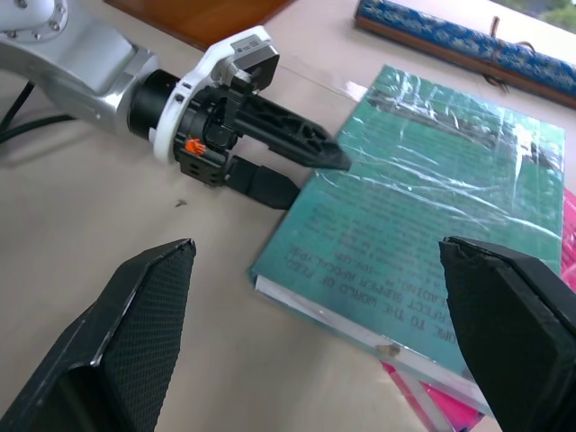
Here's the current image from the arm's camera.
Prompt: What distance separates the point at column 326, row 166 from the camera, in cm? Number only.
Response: 22.7

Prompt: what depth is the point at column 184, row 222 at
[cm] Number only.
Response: 25.0

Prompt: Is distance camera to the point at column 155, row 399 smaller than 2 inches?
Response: No.

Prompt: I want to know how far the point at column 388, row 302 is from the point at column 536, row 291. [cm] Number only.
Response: 13.1

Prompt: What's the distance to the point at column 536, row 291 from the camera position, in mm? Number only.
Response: 66

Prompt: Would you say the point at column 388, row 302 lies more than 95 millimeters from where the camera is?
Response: Yes.

